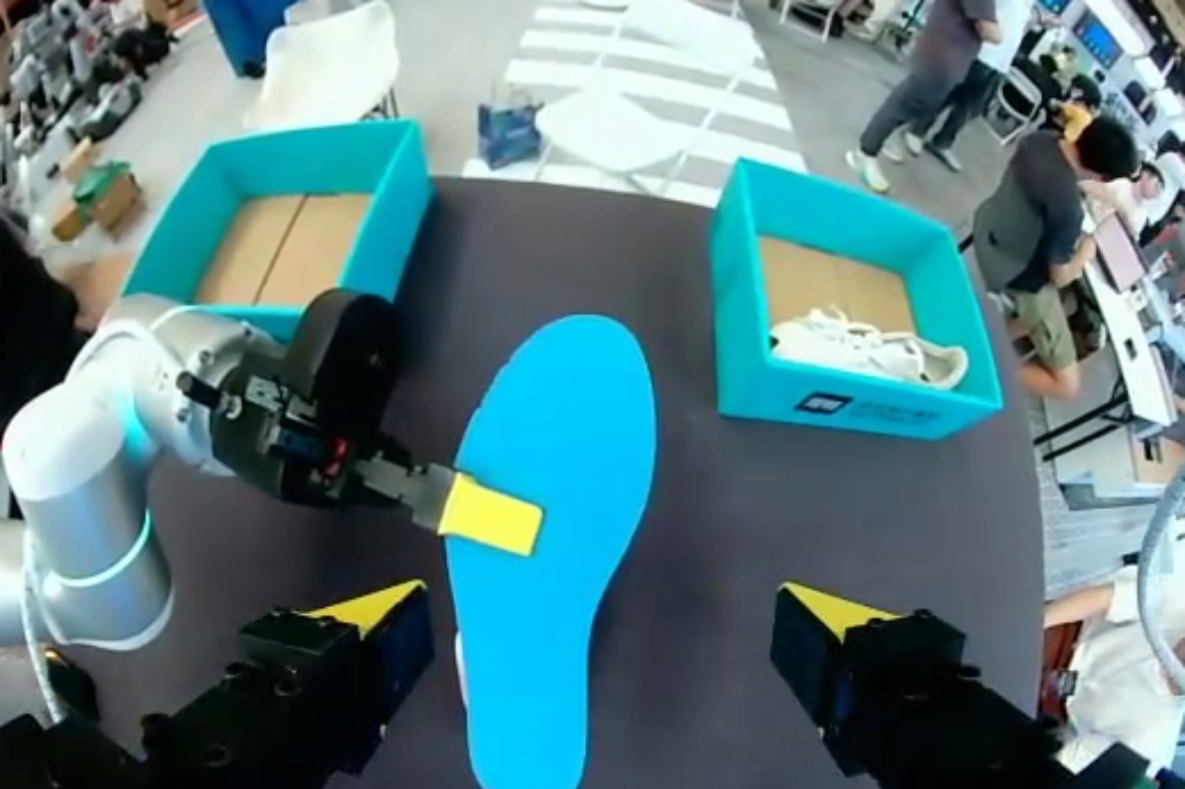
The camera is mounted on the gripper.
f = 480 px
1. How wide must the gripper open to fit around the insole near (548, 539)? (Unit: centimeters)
roughly 7.5 centimeters
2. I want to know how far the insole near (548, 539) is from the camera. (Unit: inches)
Close to 7.9 inches.
